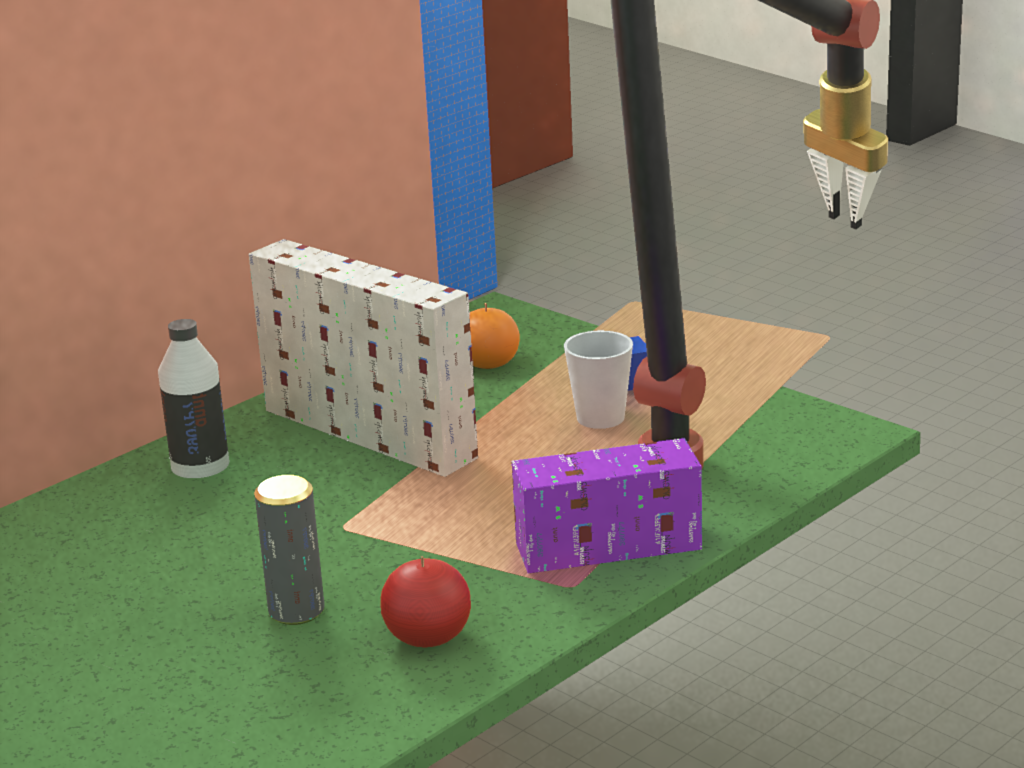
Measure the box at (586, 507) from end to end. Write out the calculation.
Actual size ≈ 18.1 cm
Endpoints: (515, 517), (701, 493)
Size in the image = √((701 − 515)² + (517 − 493)²) = 188 px
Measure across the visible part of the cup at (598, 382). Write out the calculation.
Actual size ≈ 11.0 cm
Endpoints: (598, 331), (598, 428)
Size in the image = 428 − 331 = 97 px
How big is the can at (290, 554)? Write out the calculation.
Actual size ≈ 14.0 cm
Endpoints: (281, 476), (298, 623)
Size in the image = √((298 − 281)² + (623 − 476)²) = 148 px
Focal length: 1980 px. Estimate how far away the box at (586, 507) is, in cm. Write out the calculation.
Depth = focal length × actual size ÷ size in the image = 1980 × 18.1 ÷ 188 = 190.6 cm
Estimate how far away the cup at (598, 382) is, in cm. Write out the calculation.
Depth = focal length × actual size ÷ size in the image = 1980 × 11.0 ÷ 97 = 224.5 cm
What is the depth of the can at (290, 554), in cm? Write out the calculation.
Depth = focal length × actual size ÷ size in the image = 1980 × 14.0 ÷ 148 = 187.3 cm
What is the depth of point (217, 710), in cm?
172.8
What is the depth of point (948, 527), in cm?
331.9
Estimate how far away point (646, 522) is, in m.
1.912
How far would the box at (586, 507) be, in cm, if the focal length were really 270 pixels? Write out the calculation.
Depth = focal length × actual size ÷ size in the image = 270 × 18.1 ÷ 188 = 26.0 cm
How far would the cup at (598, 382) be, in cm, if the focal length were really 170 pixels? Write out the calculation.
Depth = focal length × actual size ÷ size in the image = 170 × 11.0 ÷ 97 = 19.3 cm
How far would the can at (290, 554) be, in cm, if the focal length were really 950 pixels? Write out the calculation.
Depth = focal length × actual size ÷ size in the image = 950 × 14.0 ÷ 148 = 89.9 cm
